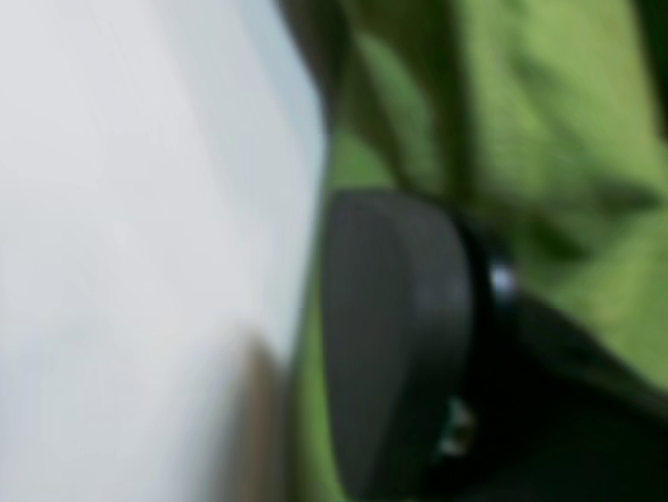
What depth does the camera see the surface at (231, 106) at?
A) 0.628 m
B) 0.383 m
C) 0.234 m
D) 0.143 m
D

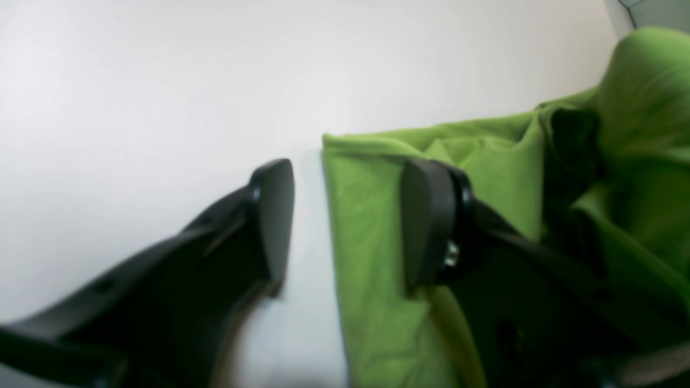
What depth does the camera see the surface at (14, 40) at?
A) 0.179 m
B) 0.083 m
B

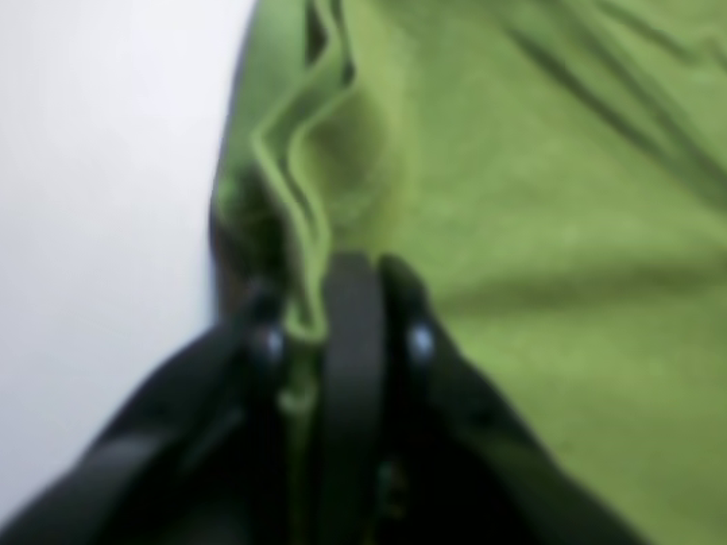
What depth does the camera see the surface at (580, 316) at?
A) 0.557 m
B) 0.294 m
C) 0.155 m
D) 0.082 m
C

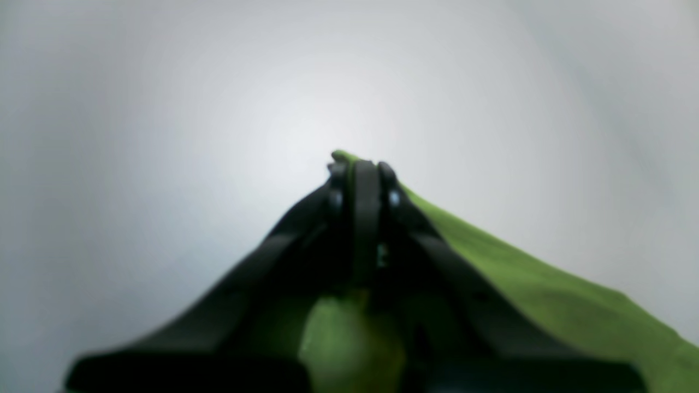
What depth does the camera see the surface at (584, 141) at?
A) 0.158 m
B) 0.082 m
A

